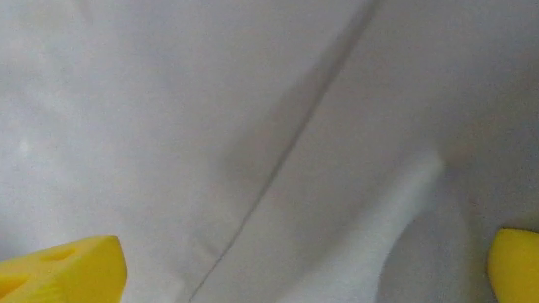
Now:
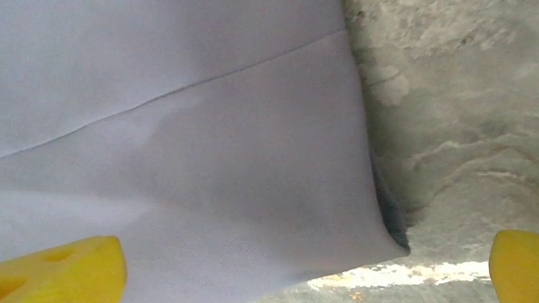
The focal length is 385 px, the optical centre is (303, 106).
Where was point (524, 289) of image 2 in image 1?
on the gripper
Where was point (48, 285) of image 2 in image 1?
on the gripper
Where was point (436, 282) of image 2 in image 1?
out of view
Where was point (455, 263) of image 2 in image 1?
out of view
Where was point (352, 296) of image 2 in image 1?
out of view
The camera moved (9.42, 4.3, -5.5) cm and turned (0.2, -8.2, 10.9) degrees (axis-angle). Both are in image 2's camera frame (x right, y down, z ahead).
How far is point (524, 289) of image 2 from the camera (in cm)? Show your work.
Match in image 1: it moves with the camera, so can't triangulate
Depth ≈ 8.2 cm
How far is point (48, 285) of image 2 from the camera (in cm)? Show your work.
Match in image 1: it moves with the camera, so can't triangulate
Depth ≈ 6.8 cm
